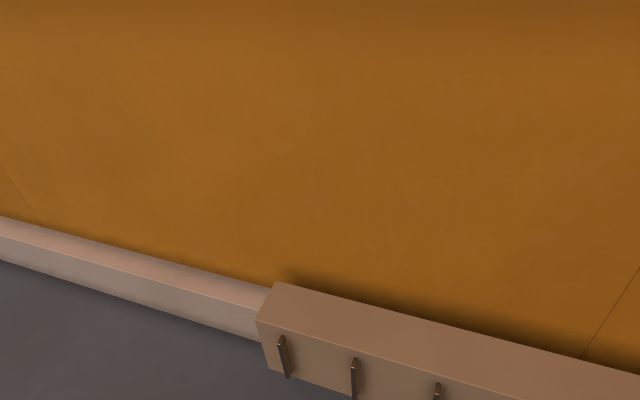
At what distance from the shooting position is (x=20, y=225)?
107.5 cm

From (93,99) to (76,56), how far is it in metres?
0.07

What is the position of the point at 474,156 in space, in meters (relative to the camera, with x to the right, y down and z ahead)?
(0.192, -0.054, 0.494)

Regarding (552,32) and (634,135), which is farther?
(634,135)

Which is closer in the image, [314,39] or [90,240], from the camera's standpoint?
[314,39]

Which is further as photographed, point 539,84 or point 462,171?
point 462,171

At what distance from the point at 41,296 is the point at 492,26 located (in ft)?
3.91

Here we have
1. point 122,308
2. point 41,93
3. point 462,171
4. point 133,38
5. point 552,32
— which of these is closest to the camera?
point 552,32

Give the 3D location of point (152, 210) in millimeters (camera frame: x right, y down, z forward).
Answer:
(-348, 22, 827)

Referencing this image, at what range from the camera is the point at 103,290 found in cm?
103.3

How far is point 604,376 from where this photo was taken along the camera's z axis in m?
0.57

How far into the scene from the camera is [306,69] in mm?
501

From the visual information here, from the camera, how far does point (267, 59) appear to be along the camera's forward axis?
0.51m

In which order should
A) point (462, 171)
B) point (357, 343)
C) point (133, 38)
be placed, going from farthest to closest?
1. point (357, 343)
2. point (133, 38)
3. point (462, 171)

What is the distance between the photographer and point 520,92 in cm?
42.8

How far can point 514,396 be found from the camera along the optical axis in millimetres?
559

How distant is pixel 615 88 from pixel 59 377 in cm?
110.0

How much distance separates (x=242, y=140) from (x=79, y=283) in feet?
2.48

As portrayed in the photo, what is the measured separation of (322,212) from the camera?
0.65 metres

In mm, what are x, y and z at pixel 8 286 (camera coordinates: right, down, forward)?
(-847, 235, 1082)

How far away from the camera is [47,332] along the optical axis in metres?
0.96

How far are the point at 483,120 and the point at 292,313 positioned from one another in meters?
0.44

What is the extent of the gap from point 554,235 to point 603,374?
23.3 cm
